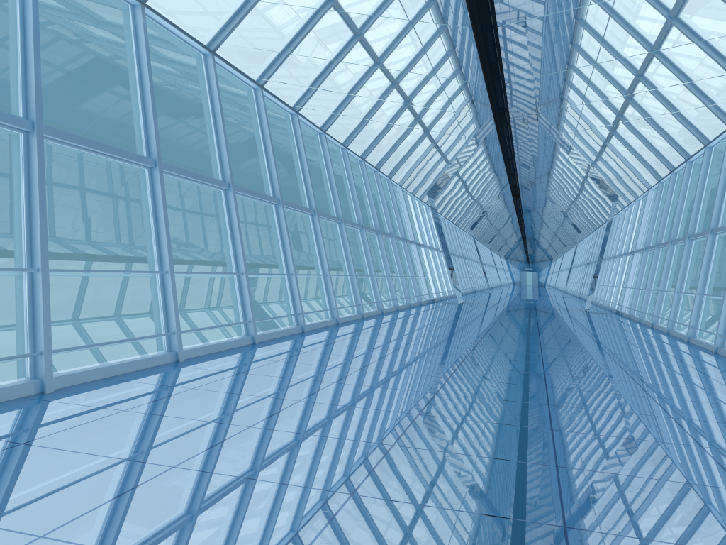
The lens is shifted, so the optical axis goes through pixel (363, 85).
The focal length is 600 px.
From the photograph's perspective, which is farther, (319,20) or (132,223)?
(132,223)

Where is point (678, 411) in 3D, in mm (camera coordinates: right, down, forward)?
(2843, 2931, 5403)

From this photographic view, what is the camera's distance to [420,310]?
1806 centimetres

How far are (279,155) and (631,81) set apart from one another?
27998mm

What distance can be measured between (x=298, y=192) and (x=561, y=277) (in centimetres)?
3613

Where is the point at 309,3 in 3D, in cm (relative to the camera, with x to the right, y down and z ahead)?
(-60, -92, 675)

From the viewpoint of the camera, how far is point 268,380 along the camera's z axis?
5.84 m

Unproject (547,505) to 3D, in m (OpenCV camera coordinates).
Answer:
(0.92, 2.09, 2.98)

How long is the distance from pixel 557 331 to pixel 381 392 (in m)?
8.93

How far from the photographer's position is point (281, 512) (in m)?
2.73

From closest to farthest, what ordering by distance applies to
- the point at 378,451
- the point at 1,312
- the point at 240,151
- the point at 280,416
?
the point at 378,451 < the point at 280,416 < the point at 240,151 < the point at 1,312

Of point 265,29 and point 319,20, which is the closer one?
point 319,20

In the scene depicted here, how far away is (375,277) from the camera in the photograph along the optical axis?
53.1 feet

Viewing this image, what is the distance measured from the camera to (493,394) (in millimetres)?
5711

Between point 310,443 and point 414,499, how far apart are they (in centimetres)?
106

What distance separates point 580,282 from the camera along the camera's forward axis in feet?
130

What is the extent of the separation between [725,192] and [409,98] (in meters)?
7.77

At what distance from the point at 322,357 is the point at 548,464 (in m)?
4.38

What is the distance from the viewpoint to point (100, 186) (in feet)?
143

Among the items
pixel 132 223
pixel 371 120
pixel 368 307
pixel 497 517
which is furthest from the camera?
pixel 132 223

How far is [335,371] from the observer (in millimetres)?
6564

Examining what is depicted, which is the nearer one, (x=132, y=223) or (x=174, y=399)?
(x=174, y=399)

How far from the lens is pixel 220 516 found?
266 cm
